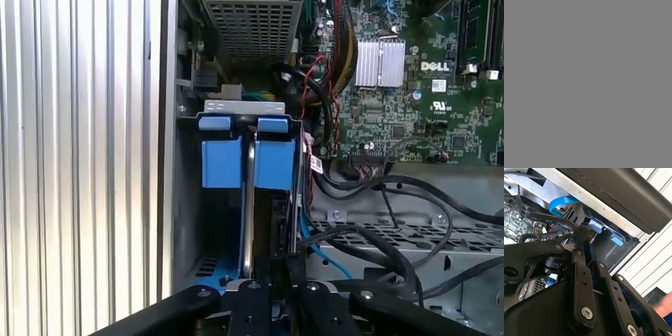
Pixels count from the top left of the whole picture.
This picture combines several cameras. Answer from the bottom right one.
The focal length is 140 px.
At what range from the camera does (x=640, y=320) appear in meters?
0.095

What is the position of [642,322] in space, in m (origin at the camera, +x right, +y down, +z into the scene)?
(0.035, 0.046, 0.093)

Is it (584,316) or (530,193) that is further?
(530,193)

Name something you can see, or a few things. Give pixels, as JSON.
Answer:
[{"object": "flat black wire", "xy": [546, 217]}]

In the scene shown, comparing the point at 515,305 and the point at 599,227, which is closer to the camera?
the point at 515,305

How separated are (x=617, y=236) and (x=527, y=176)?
0.446 ft

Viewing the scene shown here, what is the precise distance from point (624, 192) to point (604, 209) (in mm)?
23

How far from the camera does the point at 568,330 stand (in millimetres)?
62

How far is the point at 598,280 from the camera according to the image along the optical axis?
0.108m

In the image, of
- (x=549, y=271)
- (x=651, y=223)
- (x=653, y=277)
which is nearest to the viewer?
(x=549, y=271)

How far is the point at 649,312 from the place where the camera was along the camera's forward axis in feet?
0.309

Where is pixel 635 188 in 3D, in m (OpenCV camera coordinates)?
(0.043, -0.058, 0.129)

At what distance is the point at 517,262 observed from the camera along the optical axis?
7.4 cm

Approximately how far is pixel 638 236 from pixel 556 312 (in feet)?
0.404

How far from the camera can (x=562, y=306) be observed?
0.071m

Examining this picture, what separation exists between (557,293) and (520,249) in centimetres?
3.6

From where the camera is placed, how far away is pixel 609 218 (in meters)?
0.141

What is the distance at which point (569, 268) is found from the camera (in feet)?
0.337
